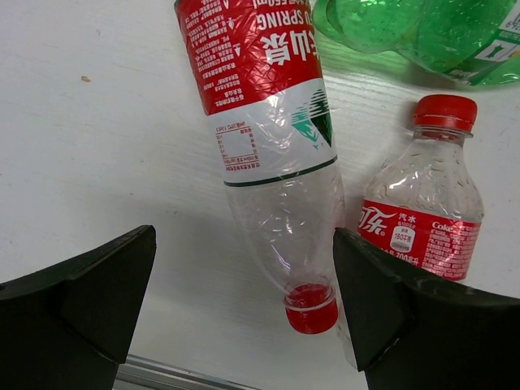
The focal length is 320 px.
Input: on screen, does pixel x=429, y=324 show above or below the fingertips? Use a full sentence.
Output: In the photo, pixel x=429, y=324 is below the fingertips.
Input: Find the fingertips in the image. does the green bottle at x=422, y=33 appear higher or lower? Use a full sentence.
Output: The green bottle at x=422, y=33 is higher in the image.
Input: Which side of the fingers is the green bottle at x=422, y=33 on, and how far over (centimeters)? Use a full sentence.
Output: Taken left-right from the claw, the green bottle at x=422, y=33 is located 7.8 cm to the right.
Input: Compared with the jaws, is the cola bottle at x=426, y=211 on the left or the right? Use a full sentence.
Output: For alignment with the cola bottle at x=426, y=211, the direction of travel is right.
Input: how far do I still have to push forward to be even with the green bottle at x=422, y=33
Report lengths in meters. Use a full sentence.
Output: In the gripper's forward direction, the gap from the tips to the green bottle at x=422, y=33 measures 0.061 m.
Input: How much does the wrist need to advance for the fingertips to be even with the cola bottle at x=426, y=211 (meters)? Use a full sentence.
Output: Moving straight along its axis, the tool tip reaches the level of the cola bottle at x=426, y=211 after 0.015 m.
